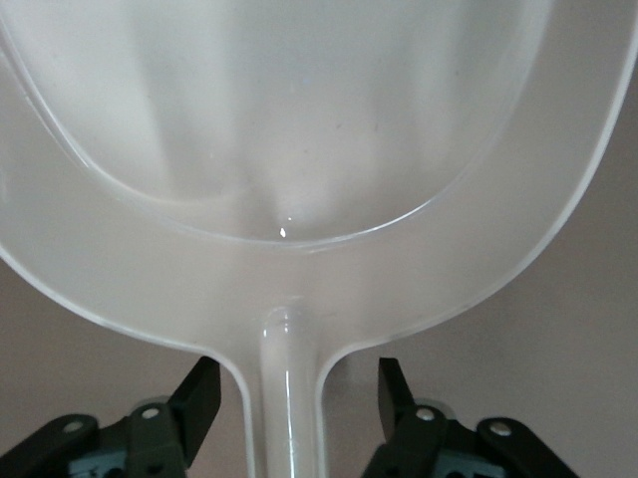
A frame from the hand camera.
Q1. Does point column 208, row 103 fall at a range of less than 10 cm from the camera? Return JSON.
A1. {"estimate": false}

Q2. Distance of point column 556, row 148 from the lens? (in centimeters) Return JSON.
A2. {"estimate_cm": 13.2}

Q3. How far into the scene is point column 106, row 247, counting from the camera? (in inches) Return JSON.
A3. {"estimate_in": 5.8}

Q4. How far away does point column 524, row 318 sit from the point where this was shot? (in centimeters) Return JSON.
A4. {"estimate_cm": 20.5}

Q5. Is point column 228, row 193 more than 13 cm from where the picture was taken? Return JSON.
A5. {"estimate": true}

